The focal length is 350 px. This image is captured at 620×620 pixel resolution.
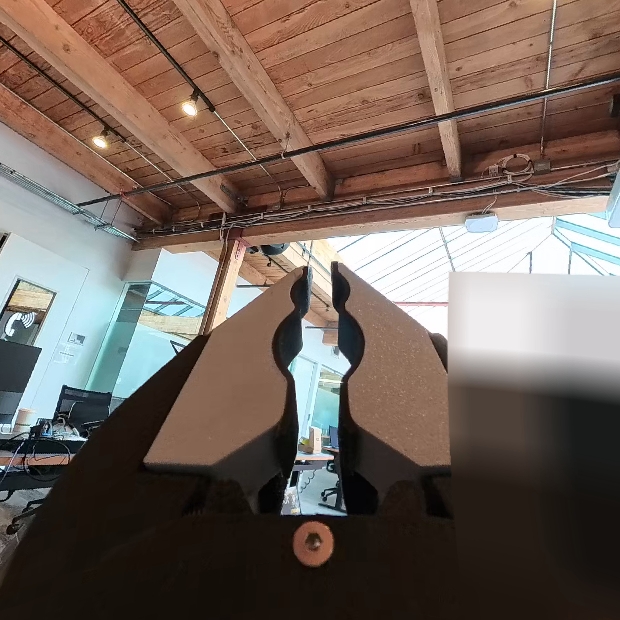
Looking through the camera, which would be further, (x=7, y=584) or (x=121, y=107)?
(x=121, y=107)

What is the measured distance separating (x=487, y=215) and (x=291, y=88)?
184.8cm

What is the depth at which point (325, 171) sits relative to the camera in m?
3.458

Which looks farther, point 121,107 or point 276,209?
point 276,209

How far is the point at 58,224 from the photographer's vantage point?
14.039 ft

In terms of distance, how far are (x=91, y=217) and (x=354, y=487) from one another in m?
4.902

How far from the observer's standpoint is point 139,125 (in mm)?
3056

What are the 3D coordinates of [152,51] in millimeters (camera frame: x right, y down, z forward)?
(-1178, -1953, 2643)

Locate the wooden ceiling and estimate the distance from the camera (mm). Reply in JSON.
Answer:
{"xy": [313, 16], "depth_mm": 2162}

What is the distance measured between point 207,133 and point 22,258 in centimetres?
249.7

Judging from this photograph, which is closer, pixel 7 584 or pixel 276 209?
pixel 7 584

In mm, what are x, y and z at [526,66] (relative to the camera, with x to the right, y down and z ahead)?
(1403, -1576, 2168)

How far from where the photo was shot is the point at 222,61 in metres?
2.299

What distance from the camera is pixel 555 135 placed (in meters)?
2.605

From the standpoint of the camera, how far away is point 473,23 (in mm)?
1999

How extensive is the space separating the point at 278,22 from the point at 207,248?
276.7cm

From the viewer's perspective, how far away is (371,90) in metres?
2.560

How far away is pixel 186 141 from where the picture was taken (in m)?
3.465
